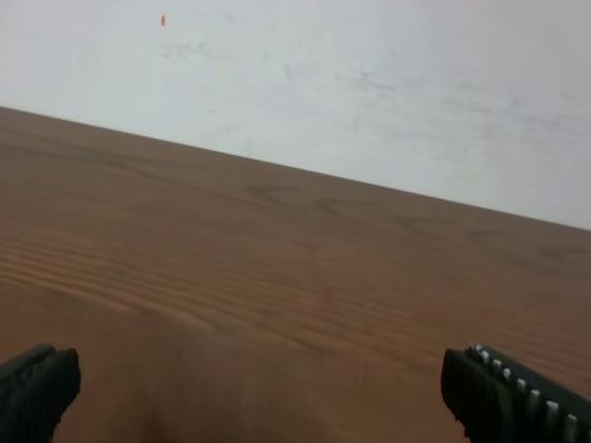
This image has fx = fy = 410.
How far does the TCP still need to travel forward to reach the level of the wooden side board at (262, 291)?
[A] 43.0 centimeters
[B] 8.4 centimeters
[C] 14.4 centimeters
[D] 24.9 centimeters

[D] 24.9 centimeters

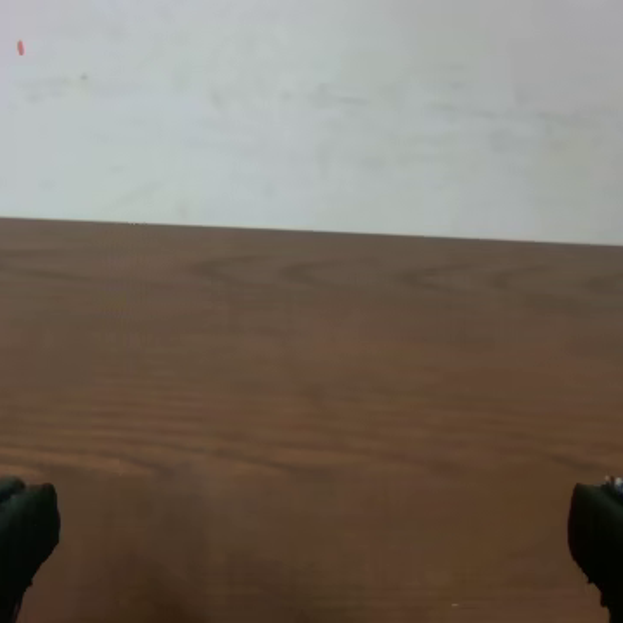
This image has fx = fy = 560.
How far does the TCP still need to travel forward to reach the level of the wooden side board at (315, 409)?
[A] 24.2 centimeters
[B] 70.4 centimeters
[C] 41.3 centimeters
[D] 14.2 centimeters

[A] 24.2 centimeters

